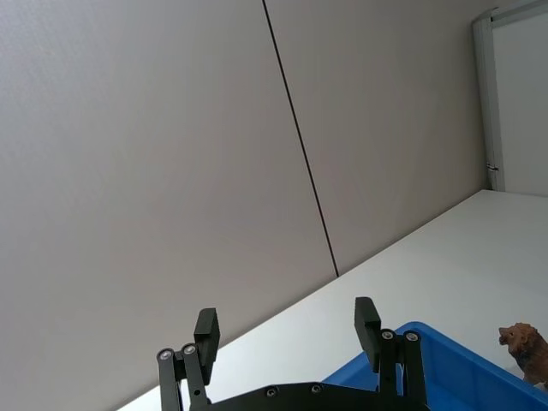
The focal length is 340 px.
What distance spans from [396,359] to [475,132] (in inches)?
28.35

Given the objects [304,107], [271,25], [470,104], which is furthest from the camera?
[470,104]

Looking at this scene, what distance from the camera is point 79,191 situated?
402mm

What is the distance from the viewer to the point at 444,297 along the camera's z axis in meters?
0.481

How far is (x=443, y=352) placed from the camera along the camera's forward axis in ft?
1.074

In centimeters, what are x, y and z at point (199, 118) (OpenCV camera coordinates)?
(-10.3, -11.1, 45.8)

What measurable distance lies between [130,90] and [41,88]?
9.3 cm

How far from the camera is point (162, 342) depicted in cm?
47.6

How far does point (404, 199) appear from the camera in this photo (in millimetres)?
663

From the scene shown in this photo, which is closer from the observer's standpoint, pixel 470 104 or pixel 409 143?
pixel 409 143

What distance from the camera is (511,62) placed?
618 mm

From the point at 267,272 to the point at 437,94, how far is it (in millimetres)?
475

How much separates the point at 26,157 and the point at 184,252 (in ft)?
0.716

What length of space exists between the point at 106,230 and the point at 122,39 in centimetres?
23.4

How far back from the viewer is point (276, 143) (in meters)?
0.518

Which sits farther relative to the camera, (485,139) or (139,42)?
(485,139)

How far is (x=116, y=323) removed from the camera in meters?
0.443

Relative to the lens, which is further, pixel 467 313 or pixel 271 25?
pixel 271 25

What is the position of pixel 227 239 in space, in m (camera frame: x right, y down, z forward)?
(-0.071, 0.058, 0.502)

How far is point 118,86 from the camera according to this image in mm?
407

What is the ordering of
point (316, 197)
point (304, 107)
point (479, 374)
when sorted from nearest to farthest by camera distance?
point (479, 374)
point (304, 107)
point (316, 197)

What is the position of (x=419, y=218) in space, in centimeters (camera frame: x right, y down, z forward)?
(29.6, 3.8, 69.2)

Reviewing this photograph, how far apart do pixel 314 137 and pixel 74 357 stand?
455 millimetres
